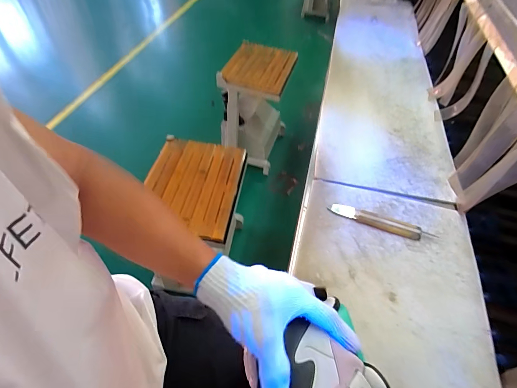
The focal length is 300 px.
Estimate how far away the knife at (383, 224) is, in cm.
54.8
